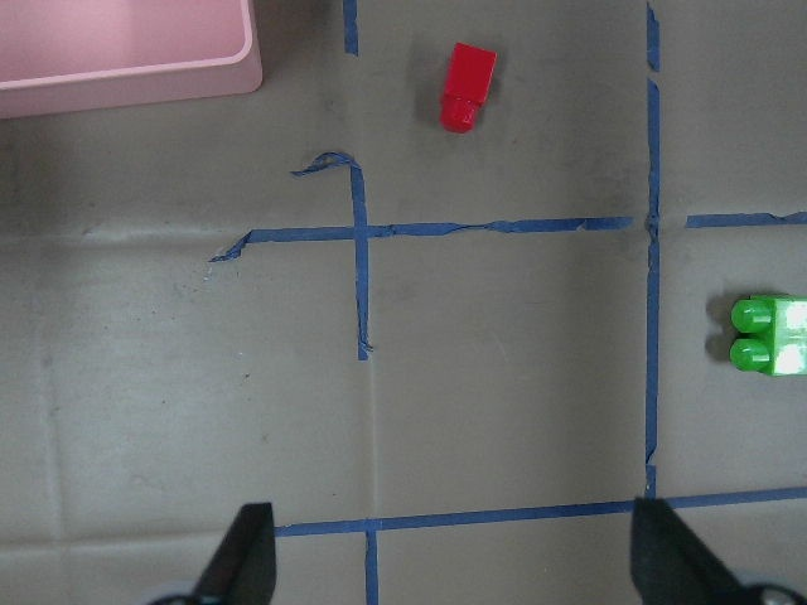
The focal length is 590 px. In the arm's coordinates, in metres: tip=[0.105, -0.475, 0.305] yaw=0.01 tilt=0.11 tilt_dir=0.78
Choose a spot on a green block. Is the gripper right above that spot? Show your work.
Green block: pixel (769, 347)
Where the gripper would land: (391, 362)
Offset right in the image ≈ 0.299 m
Offset up in the image ≈ 0.006 m
Image right, in the arm's axes = (cos(yaw), sin(yaw)) = (cos(0.01), sin(0.01)) = (1.000, 0.010)
Image up, in the arm's axes = (-sin(yaw), cos(yaw)) = (-0.010, 1.000)
Move = offset right * image right + offset up * image up = 0.299 * (1.000, 0.010) + 0.006 * (-0.010, 1.000) = (0.299, 0.009) m
New position = tip + move = (0.105, -0.475) + (0.299, 0.009) = (0.404, -0.466) m
Distance to move = sqrt(0.299^2 + 0.009^2) = 0.299 m
Lined up (within 0.02 m)? 0.299 >= 0.02, so no
